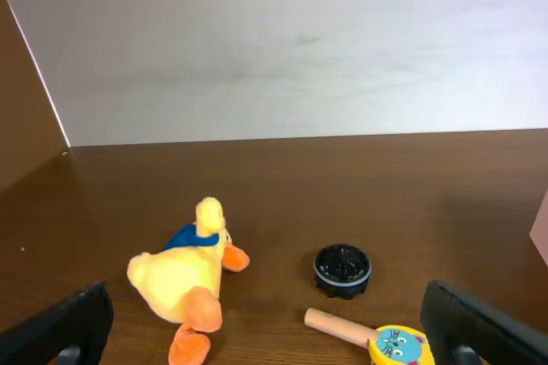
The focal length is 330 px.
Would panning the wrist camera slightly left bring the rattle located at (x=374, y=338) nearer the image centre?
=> no
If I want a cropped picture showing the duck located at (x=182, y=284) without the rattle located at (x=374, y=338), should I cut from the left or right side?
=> right
